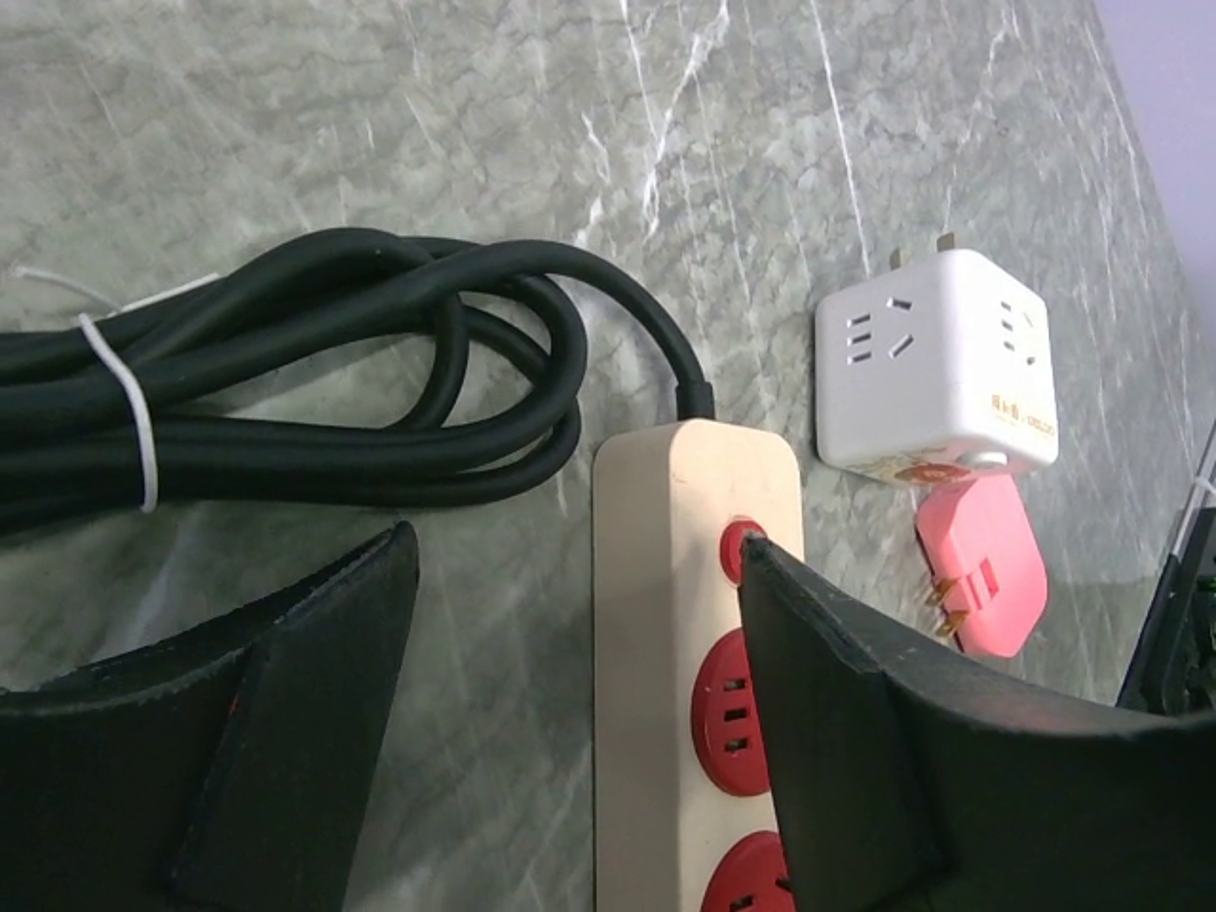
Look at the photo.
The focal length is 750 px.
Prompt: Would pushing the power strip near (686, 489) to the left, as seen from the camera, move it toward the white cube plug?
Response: No

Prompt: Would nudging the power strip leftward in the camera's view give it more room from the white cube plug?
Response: Yes

